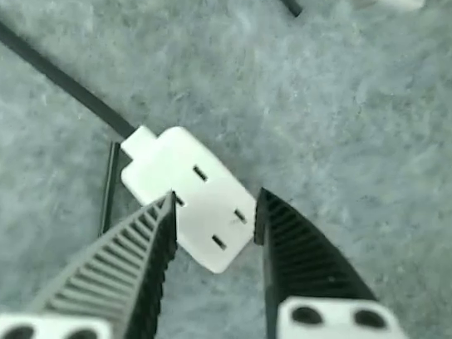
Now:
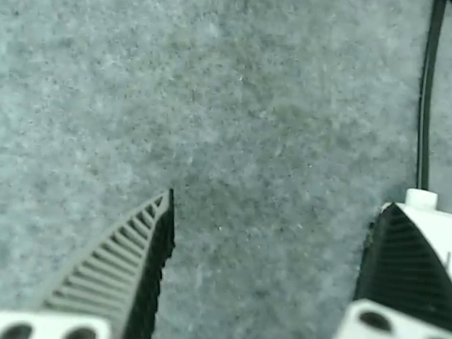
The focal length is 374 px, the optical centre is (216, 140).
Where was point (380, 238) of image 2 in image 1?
on the gripper
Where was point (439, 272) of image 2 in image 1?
on the gripper
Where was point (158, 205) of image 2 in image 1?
on the gripper
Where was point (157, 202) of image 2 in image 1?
on the gripper
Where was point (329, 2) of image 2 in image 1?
out of view
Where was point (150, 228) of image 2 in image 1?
on the gripper
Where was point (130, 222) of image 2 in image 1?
on the gripper
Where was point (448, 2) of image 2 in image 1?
out of view
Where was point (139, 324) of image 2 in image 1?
on the gripper
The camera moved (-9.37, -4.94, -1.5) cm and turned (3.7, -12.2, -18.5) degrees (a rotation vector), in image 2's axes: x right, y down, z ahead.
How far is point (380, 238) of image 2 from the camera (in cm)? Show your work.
Match in image 1: it moves with the camera, so can't triangulate
Estimated depth ≈ 10.6 cm
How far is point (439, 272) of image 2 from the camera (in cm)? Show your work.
Match in image 1: it moves with the camera, so can't triangulate
Estimated depth ≈ 9.1 cm
